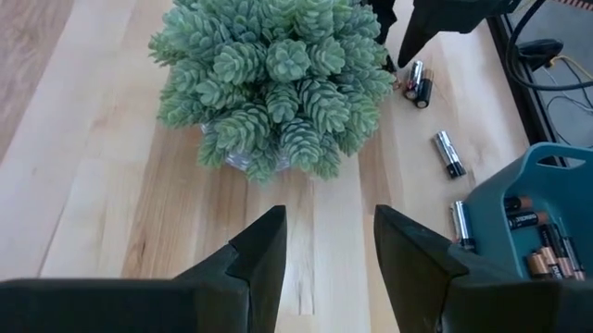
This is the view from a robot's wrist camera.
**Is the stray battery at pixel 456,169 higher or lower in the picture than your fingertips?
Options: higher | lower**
higher

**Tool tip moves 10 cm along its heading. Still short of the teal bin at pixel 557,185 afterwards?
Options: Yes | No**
Yes

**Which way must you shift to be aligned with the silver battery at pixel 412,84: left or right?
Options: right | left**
right

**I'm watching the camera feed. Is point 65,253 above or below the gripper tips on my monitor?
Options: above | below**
below

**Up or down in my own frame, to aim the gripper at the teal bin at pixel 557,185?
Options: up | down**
down

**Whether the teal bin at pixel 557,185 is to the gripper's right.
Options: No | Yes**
Yes

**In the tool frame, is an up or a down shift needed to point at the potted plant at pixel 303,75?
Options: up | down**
up

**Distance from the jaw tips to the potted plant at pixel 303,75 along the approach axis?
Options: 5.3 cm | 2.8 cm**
5.3 cm

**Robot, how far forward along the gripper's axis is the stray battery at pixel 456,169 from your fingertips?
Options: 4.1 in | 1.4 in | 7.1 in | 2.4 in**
7.1 in

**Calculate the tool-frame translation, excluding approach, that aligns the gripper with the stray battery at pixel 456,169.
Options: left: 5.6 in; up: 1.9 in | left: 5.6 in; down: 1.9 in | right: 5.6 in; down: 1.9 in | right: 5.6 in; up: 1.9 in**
right: 5.6 in; down: 1.9 in

